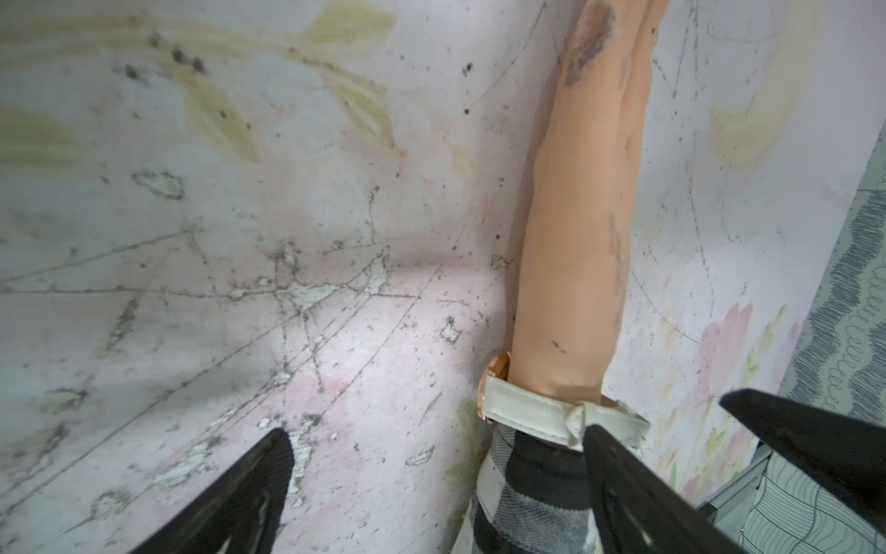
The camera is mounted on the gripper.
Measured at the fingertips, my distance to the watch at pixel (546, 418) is 2in.
